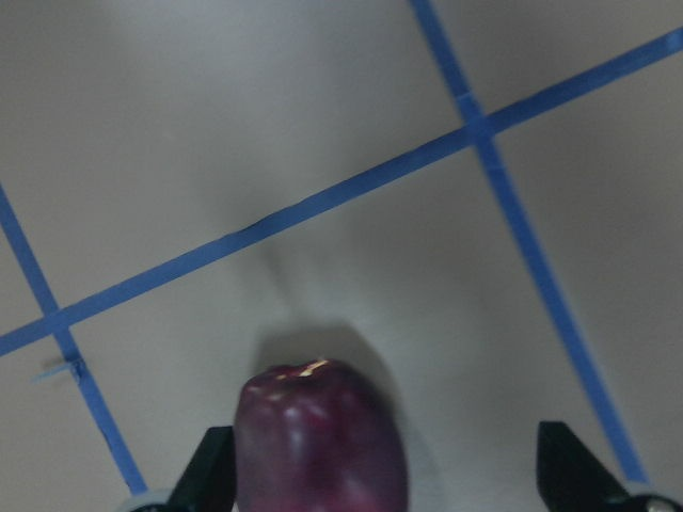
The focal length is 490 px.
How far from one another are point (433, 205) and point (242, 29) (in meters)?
0.125

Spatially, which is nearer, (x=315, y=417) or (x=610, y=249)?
(x=315, y=417)

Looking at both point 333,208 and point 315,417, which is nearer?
point 315,417

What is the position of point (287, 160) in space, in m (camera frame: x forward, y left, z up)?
(0.241, 0.028, 0.047)

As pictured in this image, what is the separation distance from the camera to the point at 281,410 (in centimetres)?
21.6

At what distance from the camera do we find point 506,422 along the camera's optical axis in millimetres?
247

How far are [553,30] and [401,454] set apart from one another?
0.692 feet

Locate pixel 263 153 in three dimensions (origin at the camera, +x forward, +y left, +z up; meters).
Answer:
(0.241, 0.040, 0.051)

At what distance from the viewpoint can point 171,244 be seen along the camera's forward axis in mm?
249

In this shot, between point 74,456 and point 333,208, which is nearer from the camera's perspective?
point 333,208

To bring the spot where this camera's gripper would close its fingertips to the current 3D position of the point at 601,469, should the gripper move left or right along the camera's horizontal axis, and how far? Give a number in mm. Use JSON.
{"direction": "right", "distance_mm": 48}

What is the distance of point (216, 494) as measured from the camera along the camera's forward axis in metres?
0.125

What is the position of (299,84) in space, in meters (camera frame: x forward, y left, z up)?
(0.237, 0.022, 0.083)

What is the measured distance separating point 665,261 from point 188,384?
0.795 feet

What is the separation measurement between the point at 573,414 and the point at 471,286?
8.2 cm

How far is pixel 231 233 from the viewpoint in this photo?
246 millimetres

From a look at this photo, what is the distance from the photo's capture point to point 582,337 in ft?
0.790

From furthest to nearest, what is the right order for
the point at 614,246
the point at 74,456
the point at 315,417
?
1. the point at 74,456
2. the point at 614,246
3. the point at 315,417

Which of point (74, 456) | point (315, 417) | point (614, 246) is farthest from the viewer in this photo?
point (74, 456)

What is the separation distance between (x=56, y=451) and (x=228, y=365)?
10.7 centimetres

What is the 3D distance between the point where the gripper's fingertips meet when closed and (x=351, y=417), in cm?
6.1

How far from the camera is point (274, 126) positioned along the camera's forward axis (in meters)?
0.240

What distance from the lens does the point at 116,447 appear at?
26.1cm

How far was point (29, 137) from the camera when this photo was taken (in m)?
0.248

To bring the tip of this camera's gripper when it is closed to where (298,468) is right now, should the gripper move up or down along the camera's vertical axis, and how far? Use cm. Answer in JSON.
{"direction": "down", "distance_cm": 3.5}

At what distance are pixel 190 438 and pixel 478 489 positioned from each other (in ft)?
0.492

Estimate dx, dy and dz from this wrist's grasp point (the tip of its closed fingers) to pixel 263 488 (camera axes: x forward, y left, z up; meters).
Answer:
(0.062, 0.049, -0.046)
